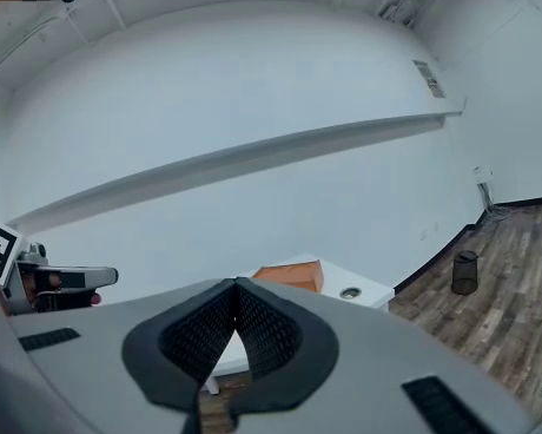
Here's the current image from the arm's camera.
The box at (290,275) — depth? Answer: About 0.636 meters.
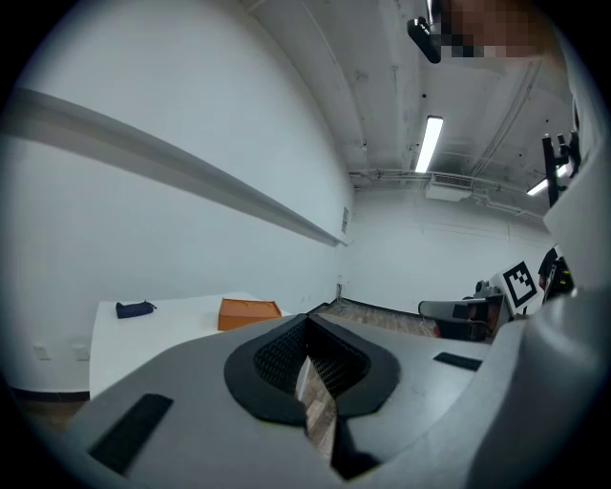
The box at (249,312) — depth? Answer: About 0.513 meters.
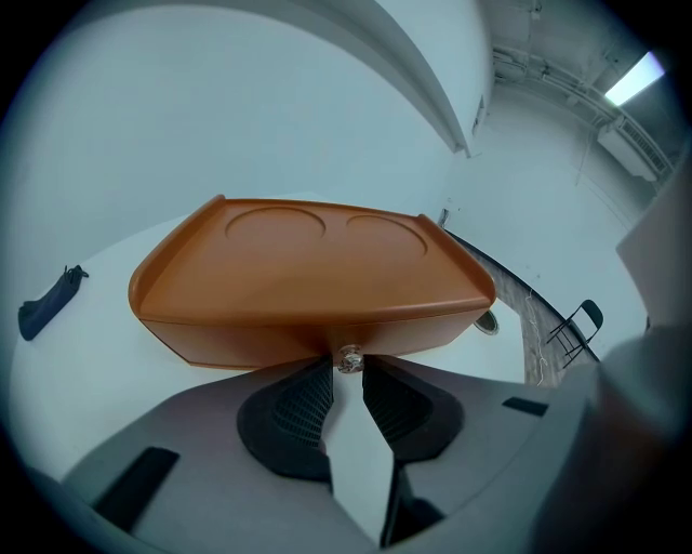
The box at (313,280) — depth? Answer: About 0.098 meters.
